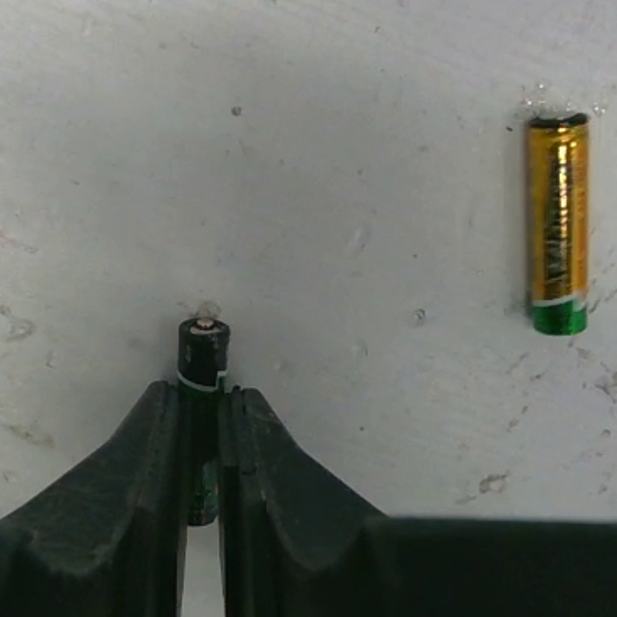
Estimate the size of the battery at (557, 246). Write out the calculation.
Actual size ≈ 4.3 cm
Edges: (557, 117), (557, 334)
Size in pixels = 334 - 117 = 217 px
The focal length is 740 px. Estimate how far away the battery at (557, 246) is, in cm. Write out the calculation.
Distance = focal length × actual size / size in pixels = 740 × 4.3 / 217 = 14.7 cm
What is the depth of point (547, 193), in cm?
13.9
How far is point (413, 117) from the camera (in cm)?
13.7
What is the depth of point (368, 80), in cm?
13.4
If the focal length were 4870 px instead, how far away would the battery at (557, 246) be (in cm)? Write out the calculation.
Distance = focal length × actual size / size in pixels = 4870 × 4.3 / 217 = 96.5 cm
